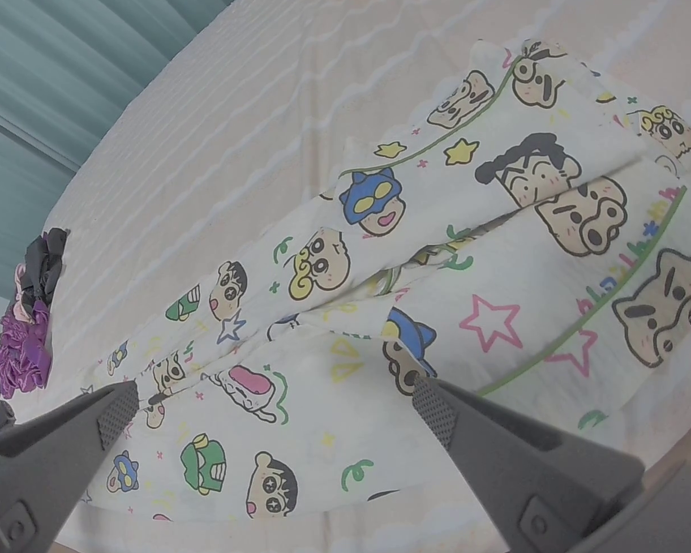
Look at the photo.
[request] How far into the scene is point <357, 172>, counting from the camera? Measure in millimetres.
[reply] 191
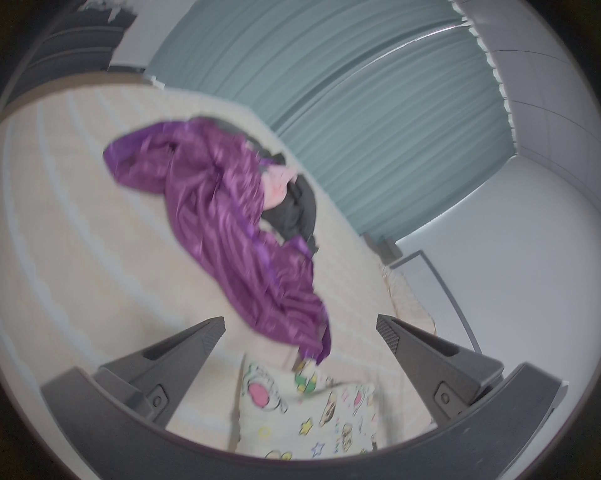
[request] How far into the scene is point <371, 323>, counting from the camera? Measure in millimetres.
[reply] 525
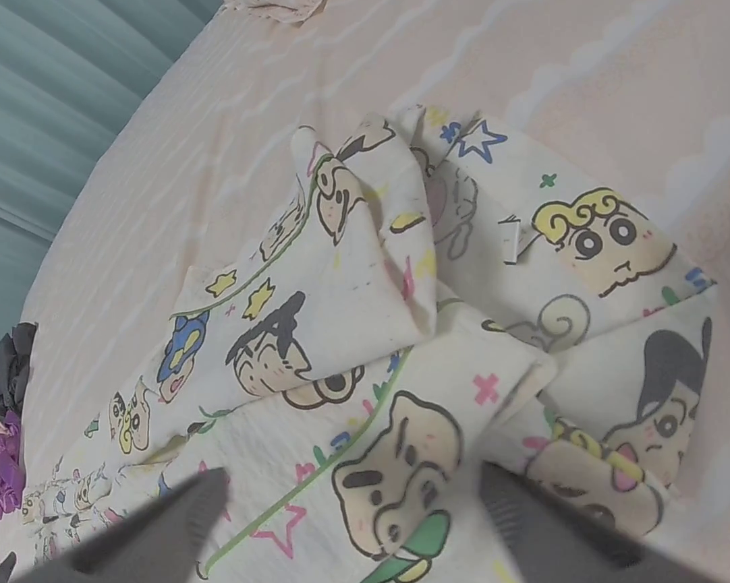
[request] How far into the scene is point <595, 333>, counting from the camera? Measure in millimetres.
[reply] 97
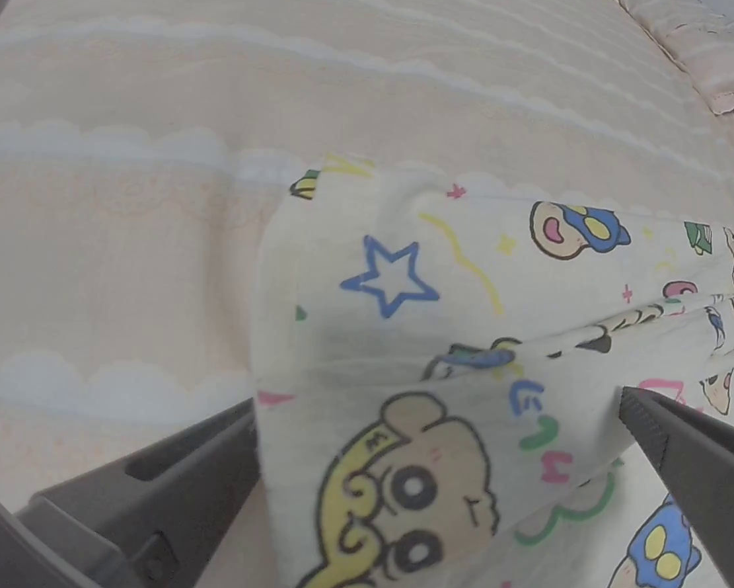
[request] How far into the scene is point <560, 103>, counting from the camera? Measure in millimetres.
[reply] 179
